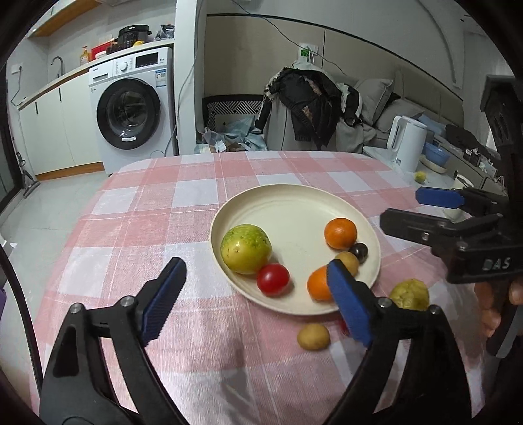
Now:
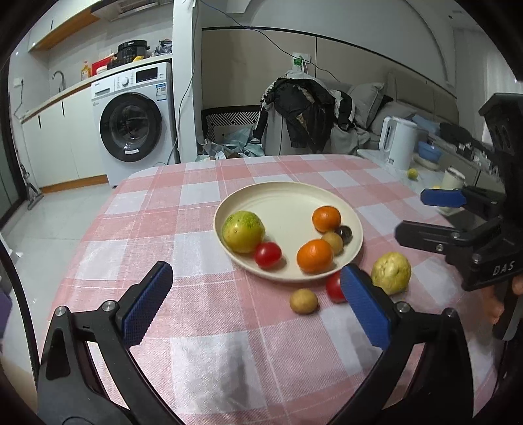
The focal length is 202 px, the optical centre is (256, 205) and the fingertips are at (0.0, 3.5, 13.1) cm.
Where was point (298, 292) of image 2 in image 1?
[308, 328]
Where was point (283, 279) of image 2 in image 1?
[291, 313]
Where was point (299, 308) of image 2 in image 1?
[308, 345]
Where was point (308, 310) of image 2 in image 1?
[318, 347]
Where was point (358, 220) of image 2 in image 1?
[374, 235]
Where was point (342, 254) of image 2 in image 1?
[357, 276]
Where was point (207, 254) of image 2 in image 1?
[202, 272]
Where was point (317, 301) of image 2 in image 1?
[329, 337]
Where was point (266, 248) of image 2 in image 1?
[272, 272]
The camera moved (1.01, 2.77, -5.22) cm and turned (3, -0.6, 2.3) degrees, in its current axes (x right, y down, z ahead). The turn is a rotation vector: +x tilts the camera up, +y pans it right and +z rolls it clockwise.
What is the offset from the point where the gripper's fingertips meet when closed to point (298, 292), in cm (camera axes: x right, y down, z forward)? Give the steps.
Same point in image 1: (308, 328)
Lens distortion: too large to triangulate
Estimated depth ≈ 21.1 cm
Right of the camera ≈ 4.8 cm
Down from the camera ≈ 9.9 cm
Offset = (right, down, depth) - fingertips = (4.8, 9.9, 21.1) - (0.0, 3.5, 13.1) = (4.8, 6.4, 8.0) cm
Between the fingers? no
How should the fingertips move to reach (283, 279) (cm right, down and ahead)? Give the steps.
Same point in image 1: (291, 313)
Lens distortion: too large to triangulate
Estimated depth ≈ 22.2 cm
Right of the camera ≈ 3.1 cm
Down from the camera ≈ 8.6 cm
Offset = (right, down, depth) - fingertips = (3.1, 8.6, 22.2) - (0.0, 3.5, 13.1) = (3.1, 5.1, 9.1) cm
Between the fingers? no
